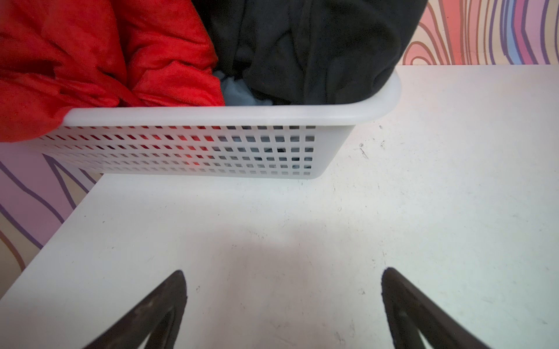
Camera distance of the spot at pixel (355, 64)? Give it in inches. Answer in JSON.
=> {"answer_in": 4.3}
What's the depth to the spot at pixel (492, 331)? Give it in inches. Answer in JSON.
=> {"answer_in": 5.0}
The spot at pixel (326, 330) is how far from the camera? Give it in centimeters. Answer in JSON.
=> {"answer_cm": 13.4}
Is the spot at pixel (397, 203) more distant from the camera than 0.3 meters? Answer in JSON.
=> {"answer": false}
